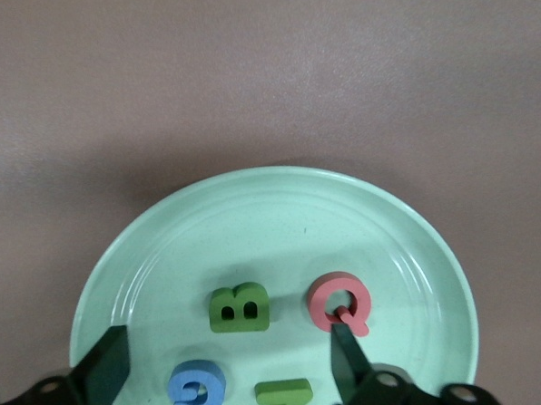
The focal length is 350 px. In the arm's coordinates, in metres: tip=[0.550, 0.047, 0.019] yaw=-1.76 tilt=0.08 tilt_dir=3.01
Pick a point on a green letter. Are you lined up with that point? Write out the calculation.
Green letter: pixel (239, 310)
Where the gripper would land: (230, 315)
Gap right in the picture ~ 0.005 m
Gap up in the picture ~ 0.002 m
Picture right, in the arm's axes = (cos(yaw), sin(yaw)) = (cos(-1.76), sin(-1.76)) = (-0.188, -0.982)
Picture up, in the arm's axes = (-sin(yaw), cos(yaw)) = (0.982, -0.188)
Move = gap right * picture right + gap up * picture up = 0.005 * (-0.188, -0.982) + 0.002 * (0.982, -0.188) = (0.001, -0.005) m
Goal = tip + move = (0.550, 0.047) + (0.001, -0.005) = (0.551, 0.042) m
Length of the move = sqrt(0.001**2 + (-0.005)**2) = 0.005 m
Lined up (within 0.02 m)? 0.005 < 0.02, so yes
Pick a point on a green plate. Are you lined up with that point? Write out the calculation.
Green plate: pixel (278, 228)
Where the gripper would land: (230, 315)
Gap right in the picture ~ 0.025 m
Gap up in the picture ~ 0.044 m
Picture right, in the arm's axes = (cos(yaw), sin(yaw)) = (cos(-1.76), sin(-1.76)) = (-0.188, -0.982)
Picture up, in the arm's axes = (-sin(yaw), cos(yaw)) = (0.982, -0.188)
Move = gap right * picture right + gap up * picture up = 0.025 * (-0.188, -0.982) + 0.044 * (0.982, -0.188) = (0.039, -0.033) m
Goal = tip + move = (0.550, 0.047) + (0.039, -0.033) = (0.589, 0.014) m
Length of the move = sqrt(0.039**2 + (-0.033)**2) = 0.051 m
Lined up (within 0.02 m)? 0.051 >= 0.02, so no
